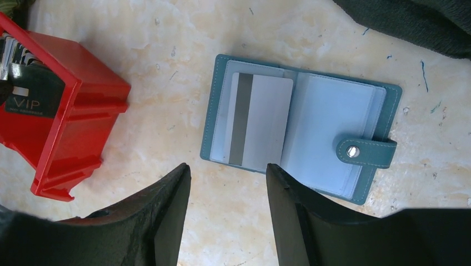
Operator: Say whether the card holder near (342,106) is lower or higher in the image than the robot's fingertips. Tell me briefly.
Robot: In the image, the card holder near (342,106) appears higher than the robot's fingertips.
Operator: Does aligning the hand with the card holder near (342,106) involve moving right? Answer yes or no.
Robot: Yes.
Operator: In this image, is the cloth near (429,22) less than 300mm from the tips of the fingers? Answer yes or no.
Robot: Yes.
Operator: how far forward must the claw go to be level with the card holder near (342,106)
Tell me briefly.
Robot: 63mm in the pointing direction.
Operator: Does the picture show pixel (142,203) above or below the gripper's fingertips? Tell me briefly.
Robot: Pixel (142,203) appears below the gripper's fingertips in the picture.
